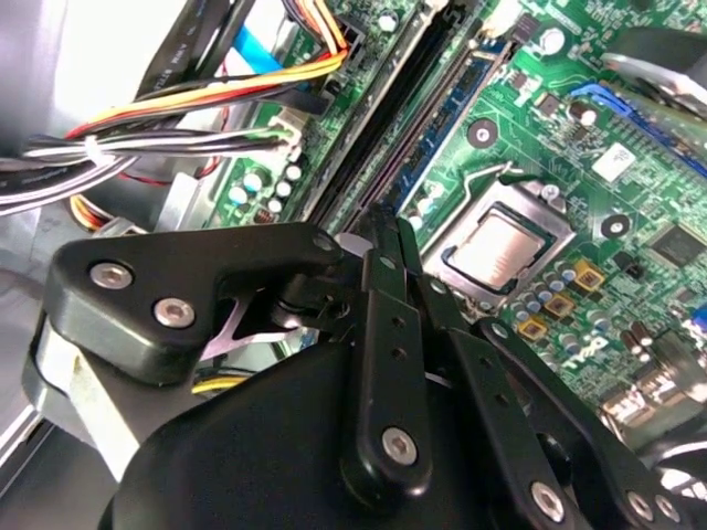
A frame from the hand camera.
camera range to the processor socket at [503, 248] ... 19.4 centimetres
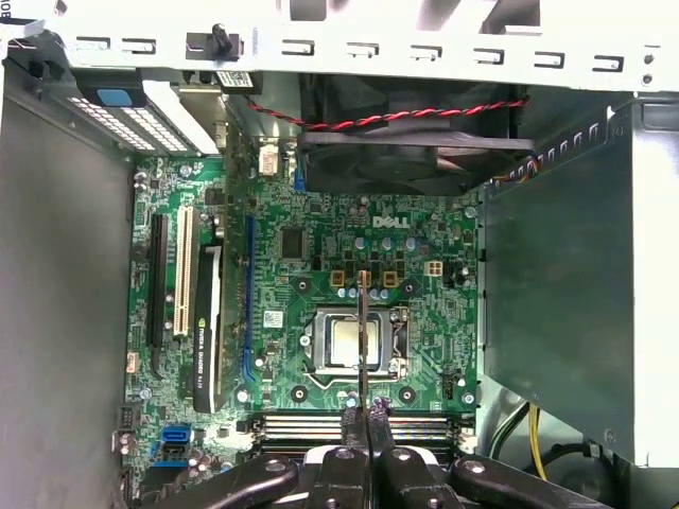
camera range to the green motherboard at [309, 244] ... 29.7 centimetres
